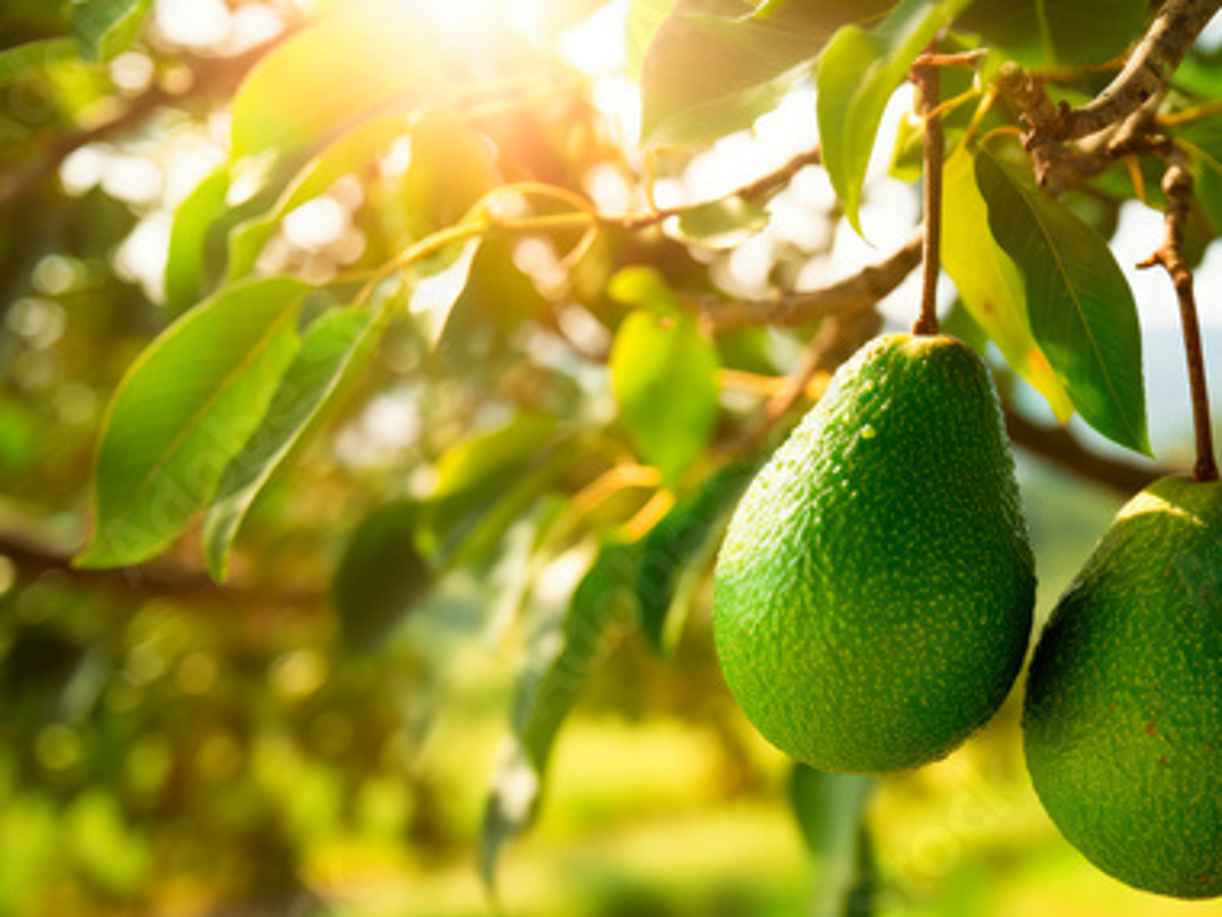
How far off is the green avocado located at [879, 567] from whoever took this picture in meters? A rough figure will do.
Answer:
0.41
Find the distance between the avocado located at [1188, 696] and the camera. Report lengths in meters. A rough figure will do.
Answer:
0.41
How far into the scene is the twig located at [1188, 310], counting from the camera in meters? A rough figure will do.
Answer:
0.44
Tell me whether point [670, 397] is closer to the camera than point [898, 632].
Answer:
No.
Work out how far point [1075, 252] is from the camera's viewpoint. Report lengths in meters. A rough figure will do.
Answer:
0.43
